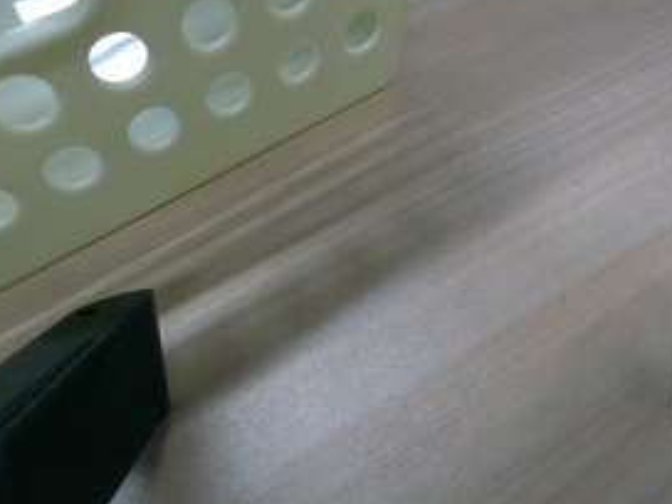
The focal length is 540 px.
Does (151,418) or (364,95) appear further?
(364,95)

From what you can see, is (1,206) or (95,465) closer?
(95,465)

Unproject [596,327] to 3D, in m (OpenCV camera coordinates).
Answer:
(0.051, 0.015, 0.100)

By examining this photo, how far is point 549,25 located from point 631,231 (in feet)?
0.210

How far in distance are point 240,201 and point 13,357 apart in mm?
59

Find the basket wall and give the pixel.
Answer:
(77, 132)

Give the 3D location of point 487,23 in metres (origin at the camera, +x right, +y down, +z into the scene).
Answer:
(0.041, -0.061, 0.142)

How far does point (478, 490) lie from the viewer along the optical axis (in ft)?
0.287

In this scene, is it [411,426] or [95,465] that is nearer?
[95,465]

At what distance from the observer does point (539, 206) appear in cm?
11.3

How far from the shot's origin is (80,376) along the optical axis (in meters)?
0.066

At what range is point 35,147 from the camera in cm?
8.9

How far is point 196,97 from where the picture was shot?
9.9 cm

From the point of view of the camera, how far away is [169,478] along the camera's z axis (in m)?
0.092

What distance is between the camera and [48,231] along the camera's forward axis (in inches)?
4.11

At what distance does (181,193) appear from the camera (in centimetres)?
11.8

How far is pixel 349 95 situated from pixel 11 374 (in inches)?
3.48

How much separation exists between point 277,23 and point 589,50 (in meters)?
0.086
